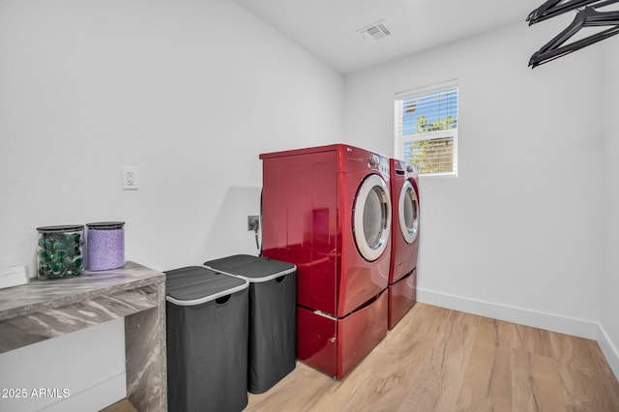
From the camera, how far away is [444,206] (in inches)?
104

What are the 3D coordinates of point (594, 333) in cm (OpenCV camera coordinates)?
(211, 94, 205)

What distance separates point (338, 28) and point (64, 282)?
256 centimetres

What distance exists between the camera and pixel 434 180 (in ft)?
8.84

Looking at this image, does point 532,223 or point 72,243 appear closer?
point 72,243

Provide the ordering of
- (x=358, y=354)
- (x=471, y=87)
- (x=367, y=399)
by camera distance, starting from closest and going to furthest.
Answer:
(x=367, y=399), (x=358, y=354), (x=471, y=87)

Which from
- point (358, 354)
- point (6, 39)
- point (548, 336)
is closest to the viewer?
point (6, 39)

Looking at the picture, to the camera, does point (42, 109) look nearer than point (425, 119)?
Yes

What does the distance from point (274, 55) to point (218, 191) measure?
1320 millimetres

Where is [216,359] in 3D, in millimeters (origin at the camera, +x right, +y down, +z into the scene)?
(-422, 694, 1249)

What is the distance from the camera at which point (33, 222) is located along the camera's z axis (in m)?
1.20

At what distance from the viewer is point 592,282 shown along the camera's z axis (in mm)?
2066

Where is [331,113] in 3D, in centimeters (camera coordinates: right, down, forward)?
(25, -105, 314)

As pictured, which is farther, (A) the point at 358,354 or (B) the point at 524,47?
(B) the point at 524,47

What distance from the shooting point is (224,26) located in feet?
6.44

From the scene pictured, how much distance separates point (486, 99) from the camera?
8.02ft

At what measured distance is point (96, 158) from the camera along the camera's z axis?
1.38m

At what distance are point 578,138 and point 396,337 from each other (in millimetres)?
2034

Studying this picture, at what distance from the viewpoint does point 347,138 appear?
131 inches

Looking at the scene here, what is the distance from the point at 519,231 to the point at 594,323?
0.79 metres

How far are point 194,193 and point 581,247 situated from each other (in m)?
2.85

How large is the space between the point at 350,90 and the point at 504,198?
1.99m

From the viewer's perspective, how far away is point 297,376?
1.65 metres
